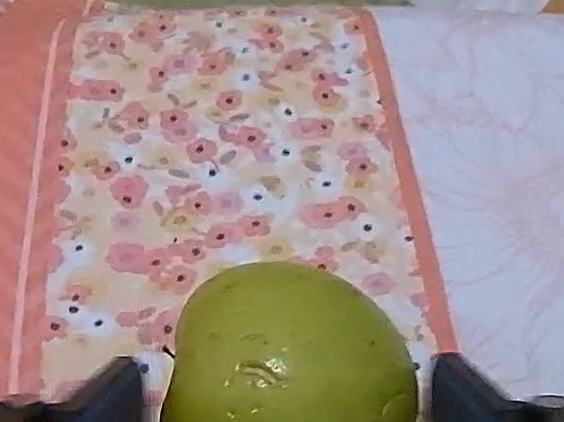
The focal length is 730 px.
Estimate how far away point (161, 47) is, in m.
0.249
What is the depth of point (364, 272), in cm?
20.2
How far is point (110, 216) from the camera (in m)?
0.207
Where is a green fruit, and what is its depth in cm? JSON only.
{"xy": [292, 401], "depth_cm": 13.0}
